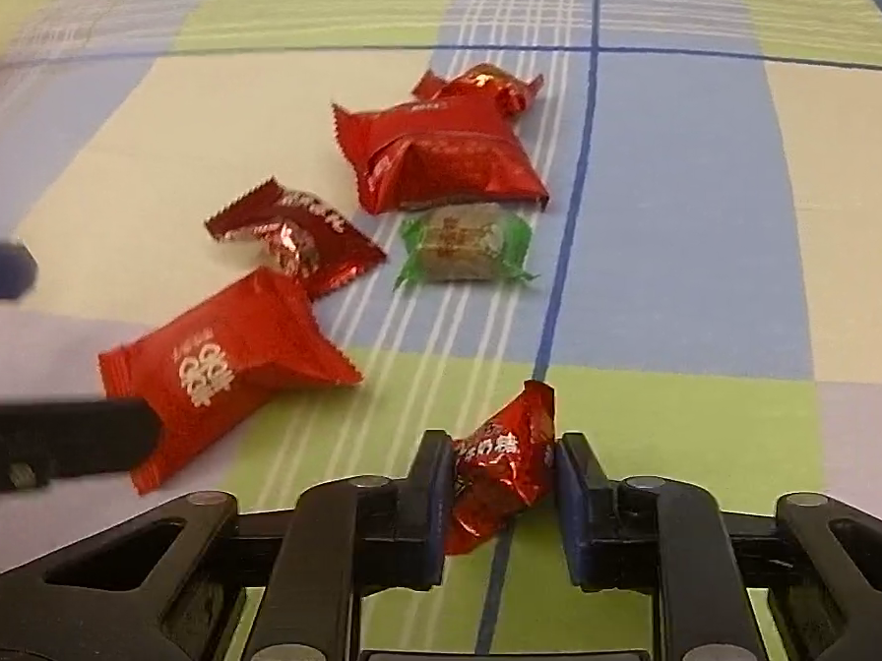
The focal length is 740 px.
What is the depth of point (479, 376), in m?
0.198
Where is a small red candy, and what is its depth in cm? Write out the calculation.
Pixel: (425, 150)
Endpoints: (347, 159), (522, 147)
Span in pixels = √((522 - 347)² + (159 - 147)²) = 175 px
Real span ≈ 5.7 cm
Depth = focal length · real span / span in pixels = 740 · 5.7 / 175 = 24.1 cm
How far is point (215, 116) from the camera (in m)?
0.296
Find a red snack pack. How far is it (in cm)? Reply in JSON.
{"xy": [250, 341], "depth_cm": 18.0}
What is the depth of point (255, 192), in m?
0.235
